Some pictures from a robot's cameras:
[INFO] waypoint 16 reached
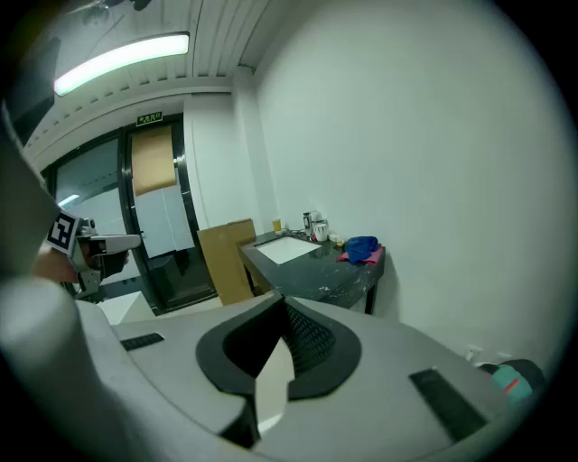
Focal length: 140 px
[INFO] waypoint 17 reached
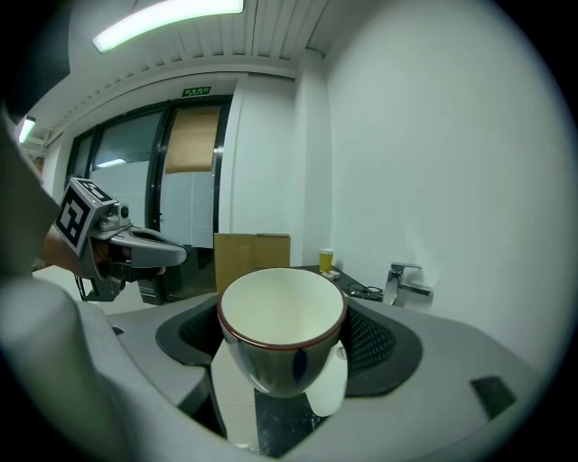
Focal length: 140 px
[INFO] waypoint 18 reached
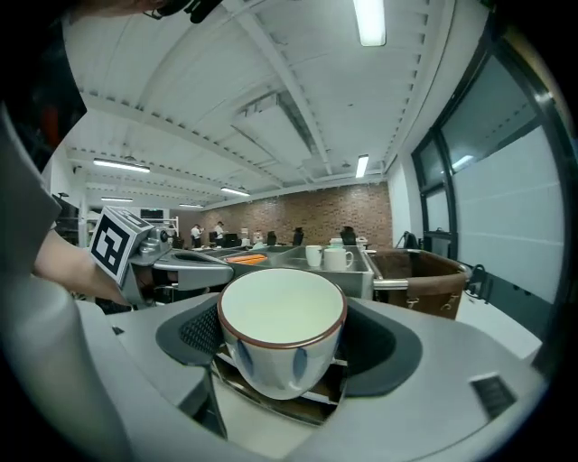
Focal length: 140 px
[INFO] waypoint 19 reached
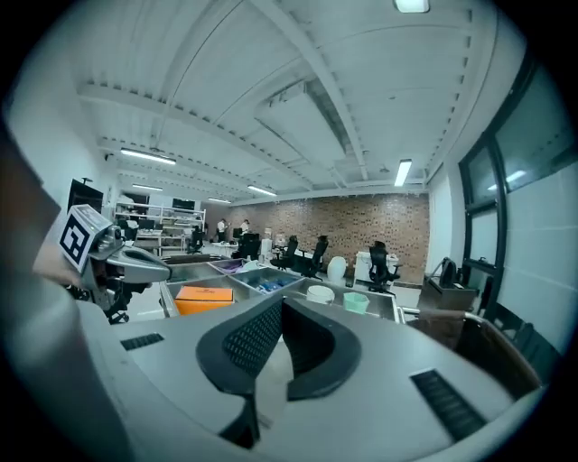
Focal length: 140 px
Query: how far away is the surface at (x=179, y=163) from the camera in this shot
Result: That's 2.84 metres.
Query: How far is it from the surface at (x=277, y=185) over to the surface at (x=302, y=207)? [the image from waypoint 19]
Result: The distance is about 1.18 metres.
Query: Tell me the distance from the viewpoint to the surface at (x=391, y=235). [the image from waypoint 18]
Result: 3.46 metres from the camera.
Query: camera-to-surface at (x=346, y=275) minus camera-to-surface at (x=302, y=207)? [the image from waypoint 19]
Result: Just about -1.00 metres.
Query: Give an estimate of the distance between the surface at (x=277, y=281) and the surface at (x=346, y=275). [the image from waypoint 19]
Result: Best guess: 3.75 metres.
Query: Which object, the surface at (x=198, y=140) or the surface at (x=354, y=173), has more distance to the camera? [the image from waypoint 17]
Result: It's the surface at (x=198, y=140).
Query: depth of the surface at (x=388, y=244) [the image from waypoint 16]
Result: I'd say 0.55 metres.
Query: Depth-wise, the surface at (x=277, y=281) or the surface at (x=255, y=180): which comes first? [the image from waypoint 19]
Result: It's the surface at (x=277, y=281).
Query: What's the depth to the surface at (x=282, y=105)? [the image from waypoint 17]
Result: Roughly 1.06 metres from the viewpoint.
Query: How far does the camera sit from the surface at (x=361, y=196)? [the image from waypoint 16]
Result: Close to 0.61 metres.
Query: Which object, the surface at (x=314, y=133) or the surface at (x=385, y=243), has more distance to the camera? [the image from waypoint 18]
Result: I'd go with the surface at (x=385, y=243).
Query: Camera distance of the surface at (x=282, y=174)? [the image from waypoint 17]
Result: The camera is 1.15 metres from the surface at (x=282, y=174).
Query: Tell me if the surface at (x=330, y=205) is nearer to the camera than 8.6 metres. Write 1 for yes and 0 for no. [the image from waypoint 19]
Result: 1
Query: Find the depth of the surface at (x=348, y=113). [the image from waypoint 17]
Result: Roughly 0.63 metres.
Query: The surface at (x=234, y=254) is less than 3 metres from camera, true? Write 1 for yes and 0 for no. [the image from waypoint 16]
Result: 1
